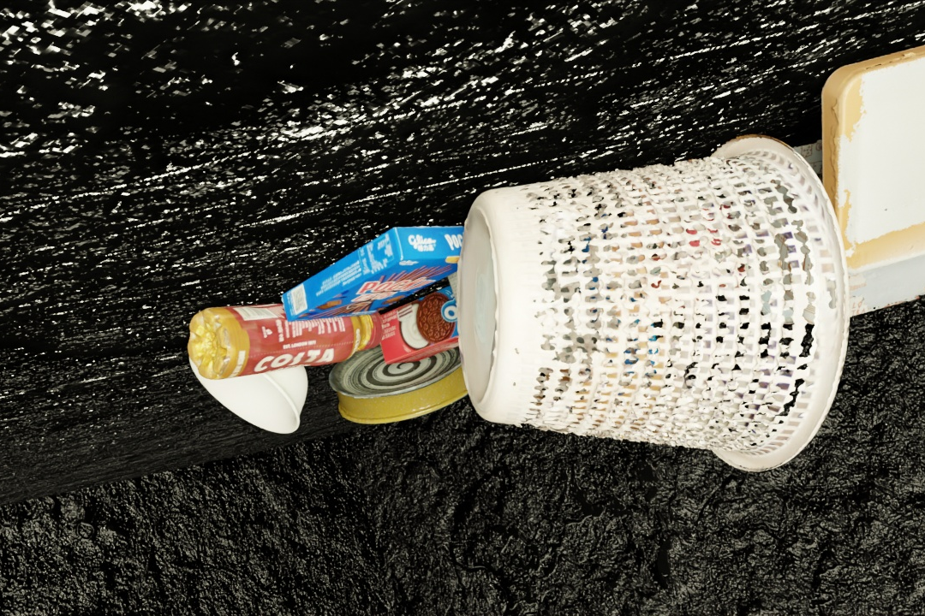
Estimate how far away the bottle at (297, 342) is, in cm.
67.6
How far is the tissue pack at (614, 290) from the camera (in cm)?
69.4
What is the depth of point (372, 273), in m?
0.60
